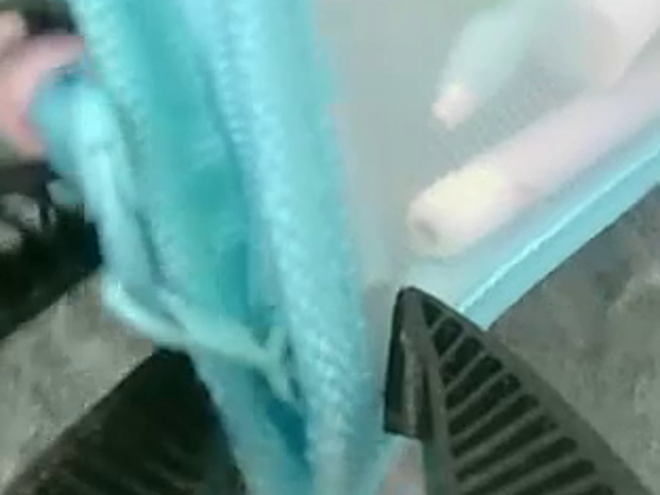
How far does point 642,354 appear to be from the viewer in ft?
0.76

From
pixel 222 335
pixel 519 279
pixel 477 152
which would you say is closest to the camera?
pixel 222 335

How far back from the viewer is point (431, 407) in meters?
0.11

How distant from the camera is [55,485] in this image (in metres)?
0.09

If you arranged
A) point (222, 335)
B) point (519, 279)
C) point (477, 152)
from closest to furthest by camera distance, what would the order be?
point (222, 335), point (477, 152), point (519, 279)

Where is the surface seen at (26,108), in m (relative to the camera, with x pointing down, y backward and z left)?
(-0.015, -0.101, 0.031)

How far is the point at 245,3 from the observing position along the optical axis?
0.08m

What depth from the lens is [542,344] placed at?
0.23 meters

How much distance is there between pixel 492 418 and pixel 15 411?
0.448 ft

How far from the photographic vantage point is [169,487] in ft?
0.31

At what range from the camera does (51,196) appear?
4.10 inches

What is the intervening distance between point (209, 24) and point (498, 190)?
0.11 meters

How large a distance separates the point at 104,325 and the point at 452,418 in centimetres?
12.4

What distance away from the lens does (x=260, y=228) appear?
3.52 inches

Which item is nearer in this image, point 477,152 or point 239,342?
point 239,342

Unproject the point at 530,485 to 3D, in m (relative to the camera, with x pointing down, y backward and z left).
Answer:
(0.023, -0.094, -0.020)

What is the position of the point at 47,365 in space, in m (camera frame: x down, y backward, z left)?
(0.025, -0.211, 0.060)

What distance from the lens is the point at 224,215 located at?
0.296ft

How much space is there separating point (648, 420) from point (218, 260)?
169 mm

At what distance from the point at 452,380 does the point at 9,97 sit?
5.8 centimetres

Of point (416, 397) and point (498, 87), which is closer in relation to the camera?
point (416, 397)

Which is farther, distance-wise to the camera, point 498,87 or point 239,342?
point 498,87

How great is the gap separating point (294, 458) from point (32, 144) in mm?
45
